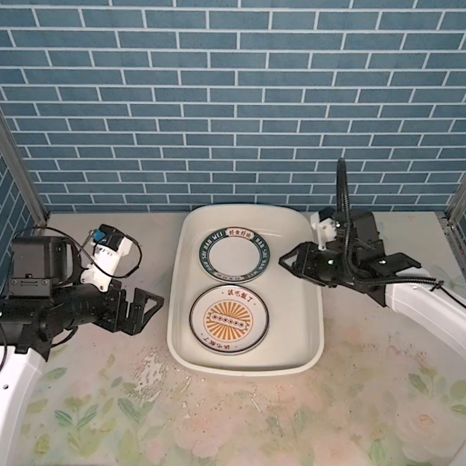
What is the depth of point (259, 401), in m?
0.897
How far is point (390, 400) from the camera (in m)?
0.897
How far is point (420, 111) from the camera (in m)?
1.030
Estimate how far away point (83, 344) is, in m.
0.970
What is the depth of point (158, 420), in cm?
86.8
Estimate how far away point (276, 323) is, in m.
1.001
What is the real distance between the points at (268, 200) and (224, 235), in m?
0.190
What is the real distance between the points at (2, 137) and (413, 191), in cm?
108.8
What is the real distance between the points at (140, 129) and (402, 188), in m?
0.729
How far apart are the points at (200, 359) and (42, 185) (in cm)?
66.2
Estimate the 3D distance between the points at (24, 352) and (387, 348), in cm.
77.8
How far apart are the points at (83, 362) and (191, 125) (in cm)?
60.3
